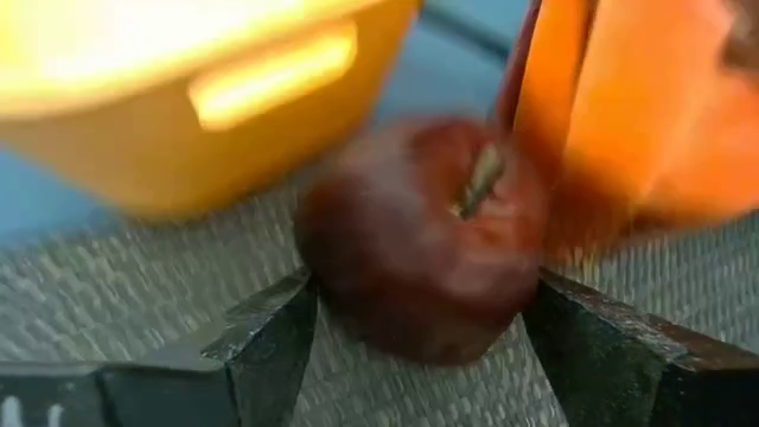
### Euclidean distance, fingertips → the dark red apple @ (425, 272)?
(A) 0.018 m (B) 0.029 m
(B) 0.029 m

